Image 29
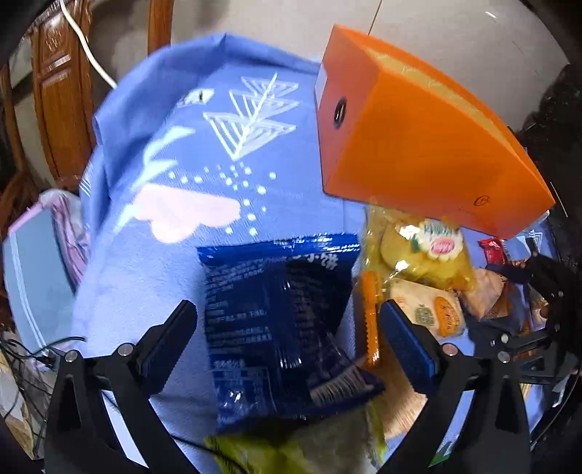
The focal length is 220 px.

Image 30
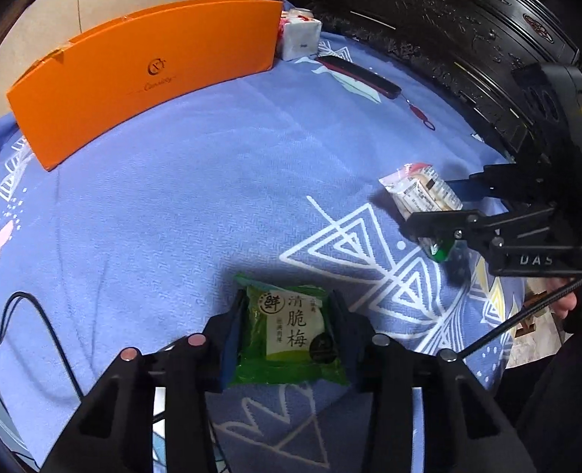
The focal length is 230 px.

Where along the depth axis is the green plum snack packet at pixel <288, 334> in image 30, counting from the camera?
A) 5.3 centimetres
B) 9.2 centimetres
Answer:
B) 9.2 centimetres
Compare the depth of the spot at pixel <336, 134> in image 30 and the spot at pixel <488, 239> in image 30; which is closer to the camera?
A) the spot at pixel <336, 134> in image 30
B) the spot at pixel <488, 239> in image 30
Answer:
B) the spot at pixel <488, 239> in image 30
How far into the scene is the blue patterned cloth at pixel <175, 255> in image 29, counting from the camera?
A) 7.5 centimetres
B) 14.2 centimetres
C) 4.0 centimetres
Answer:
B) 14.2 centimetres
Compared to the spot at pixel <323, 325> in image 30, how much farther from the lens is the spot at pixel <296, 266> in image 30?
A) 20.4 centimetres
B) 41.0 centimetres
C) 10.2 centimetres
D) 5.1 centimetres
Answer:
D) 5.1 centimetres
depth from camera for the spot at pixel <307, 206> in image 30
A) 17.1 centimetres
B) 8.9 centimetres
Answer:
A) 17.1 centimetres
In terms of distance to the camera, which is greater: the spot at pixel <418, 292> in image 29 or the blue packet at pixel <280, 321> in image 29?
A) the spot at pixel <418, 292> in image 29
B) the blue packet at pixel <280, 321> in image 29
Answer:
A) the spot at pixel <418, 292> in image 29
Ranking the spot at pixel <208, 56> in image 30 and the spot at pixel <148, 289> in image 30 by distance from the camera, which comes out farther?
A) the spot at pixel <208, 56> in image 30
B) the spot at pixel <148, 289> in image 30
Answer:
A) the spot at pixel <208, 56> in image 30
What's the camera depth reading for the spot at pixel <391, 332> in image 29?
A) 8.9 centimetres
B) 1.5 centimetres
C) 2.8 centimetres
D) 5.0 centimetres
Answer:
A) 8.9 centimetres
